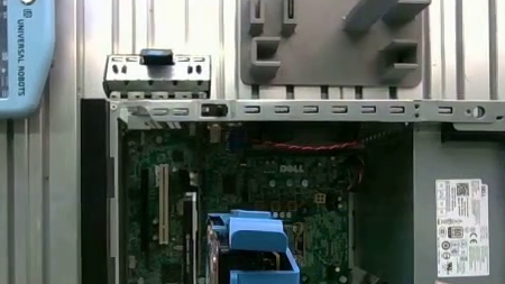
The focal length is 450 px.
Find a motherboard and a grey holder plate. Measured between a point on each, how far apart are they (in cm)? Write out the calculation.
Motherboard: at (283, 180), depth ≈ 48.8 cm
Grey holder plate: at (350, 33), depth ≈ 50.3 cm
Offset across the image ≈ 18.5 cm
Depth offset = 50.3 - 48.8 = 1.5 cm
Total distance = √(offset across the image² + depth offset²) = √(18.5² + 1.5²) = 18.6 cm
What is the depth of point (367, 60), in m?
0.504
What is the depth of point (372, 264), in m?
0.444
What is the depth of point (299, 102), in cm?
33.3
